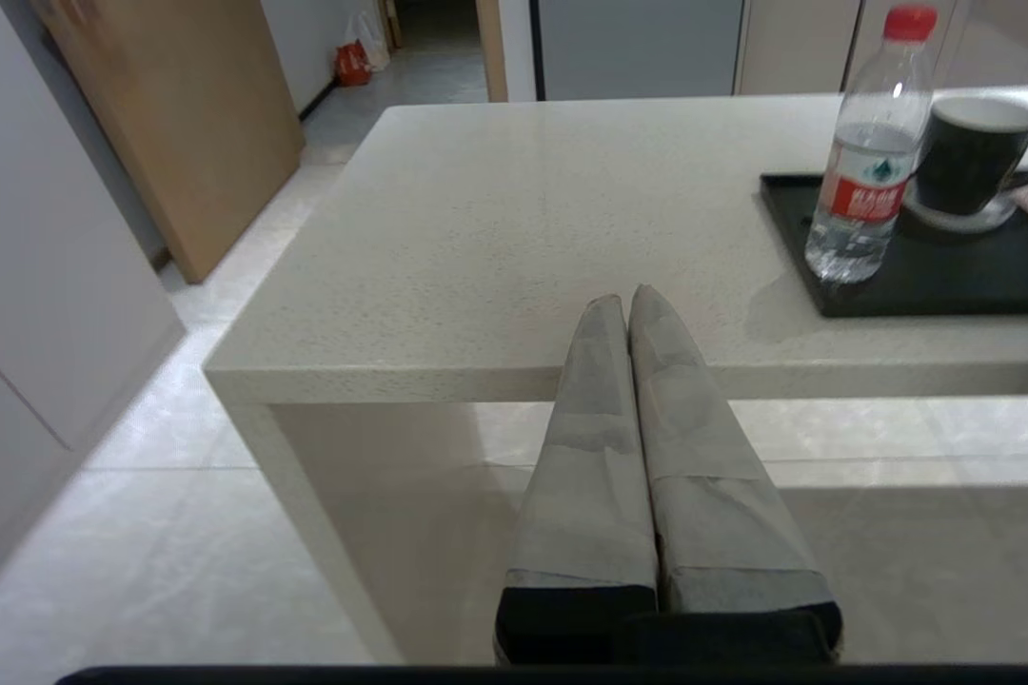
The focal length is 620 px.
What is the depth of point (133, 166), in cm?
187.3
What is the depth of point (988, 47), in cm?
187.2
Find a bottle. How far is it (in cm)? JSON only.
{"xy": [862, 182], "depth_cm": 48.4}
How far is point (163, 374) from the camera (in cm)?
175.5
